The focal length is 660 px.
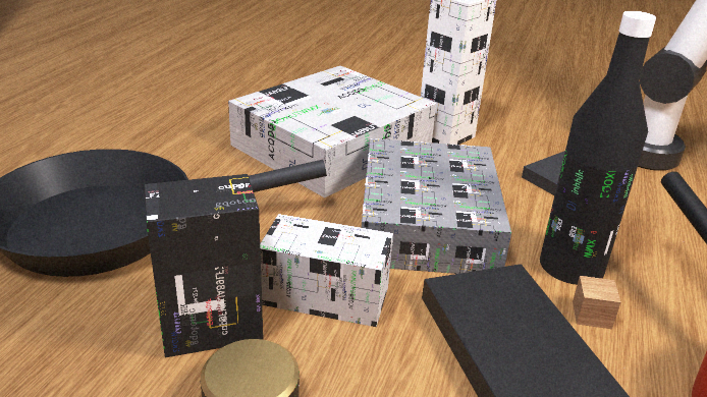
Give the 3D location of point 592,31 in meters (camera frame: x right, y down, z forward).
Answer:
(0.590, -0.414, 1.615)

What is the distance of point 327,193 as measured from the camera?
0.890 m

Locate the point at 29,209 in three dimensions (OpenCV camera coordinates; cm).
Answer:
(-40.4, 1.3, 82.7)

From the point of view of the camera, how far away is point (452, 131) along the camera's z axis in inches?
39.94

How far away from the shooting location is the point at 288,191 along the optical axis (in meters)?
0.899

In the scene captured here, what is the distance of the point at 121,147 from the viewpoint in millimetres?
986

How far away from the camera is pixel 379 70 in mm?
1309

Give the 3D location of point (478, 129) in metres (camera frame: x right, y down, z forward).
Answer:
(0.208, -0.115, 1.097)

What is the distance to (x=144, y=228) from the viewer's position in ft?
2.635

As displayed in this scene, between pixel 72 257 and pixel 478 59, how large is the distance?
2.044ft

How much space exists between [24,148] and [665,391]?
888 mm

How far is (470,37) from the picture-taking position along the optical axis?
94.4 cm

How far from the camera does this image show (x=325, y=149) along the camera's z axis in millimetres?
851

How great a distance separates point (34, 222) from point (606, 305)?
0.665m

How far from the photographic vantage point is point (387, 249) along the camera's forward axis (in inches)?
26.31

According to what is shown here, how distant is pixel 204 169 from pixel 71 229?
20.7 centimetres

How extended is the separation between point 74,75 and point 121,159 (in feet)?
1.383
